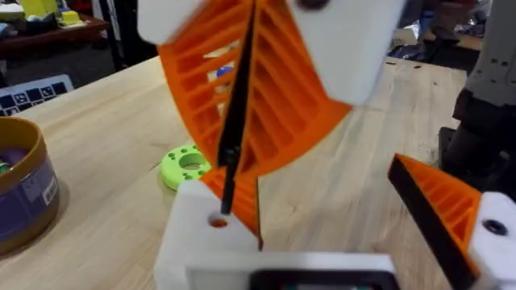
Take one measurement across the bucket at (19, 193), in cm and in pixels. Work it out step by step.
True span ≈ 13.3 cm
Opposite edges: (30, 122), (30, 241)
Apparent span = 241 − 122 = 119 px
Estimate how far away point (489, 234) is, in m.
0.135
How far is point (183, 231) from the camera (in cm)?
10.3
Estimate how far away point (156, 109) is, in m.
0.564
